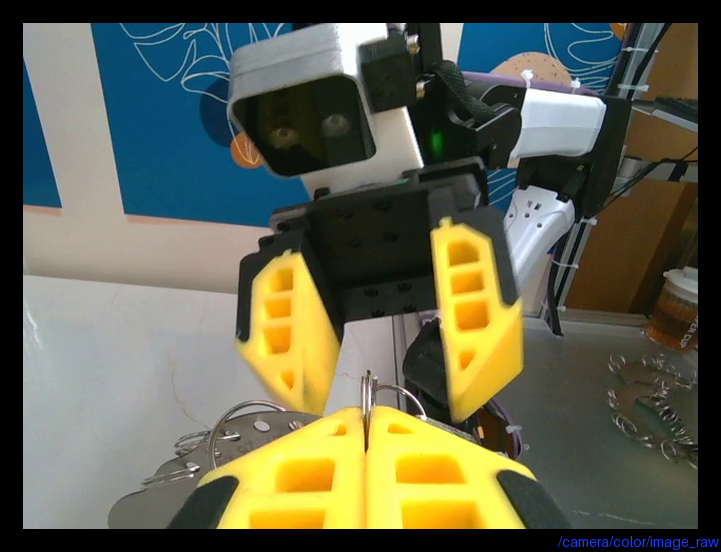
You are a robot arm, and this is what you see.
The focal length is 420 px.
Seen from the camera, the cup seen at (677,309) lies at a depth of 0.70 meters.
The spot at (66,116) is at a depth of 0.66 meters.
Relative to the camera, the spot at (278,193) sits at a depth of 0.70 meters.
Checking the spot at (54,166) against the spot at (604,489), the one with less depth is the spot at (604,489).
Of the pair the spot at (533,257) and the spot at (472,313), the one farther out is the spot at (533,257).
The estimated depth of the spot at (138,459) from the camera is 0.45 meters.
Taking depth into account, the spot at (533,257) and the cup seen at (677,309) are 0.45 meters apart.
